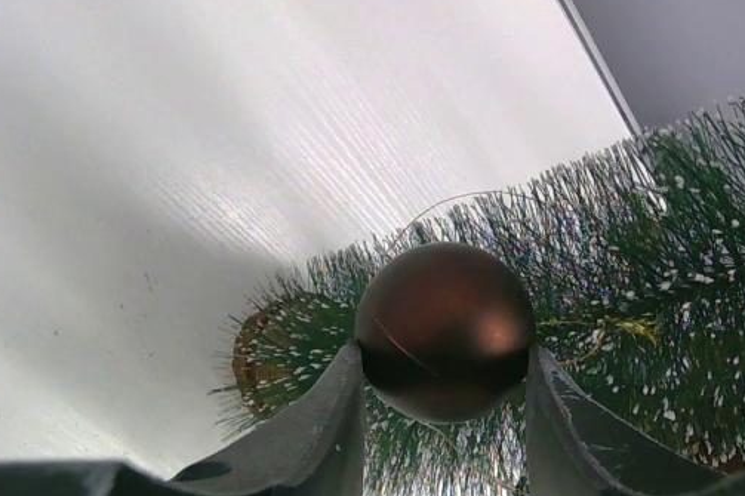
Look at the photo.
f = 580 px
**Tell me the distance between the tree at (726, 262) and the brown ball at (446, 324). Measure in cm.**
About 8.4 centimetres.

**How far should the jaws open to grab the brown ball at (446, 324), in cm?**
About 4.5 centimetres.

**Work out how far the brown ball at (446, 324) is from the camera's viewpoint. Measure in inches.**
About 5.4 inches.

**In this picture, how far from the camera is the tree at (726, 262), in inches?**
About 6.4 inches.

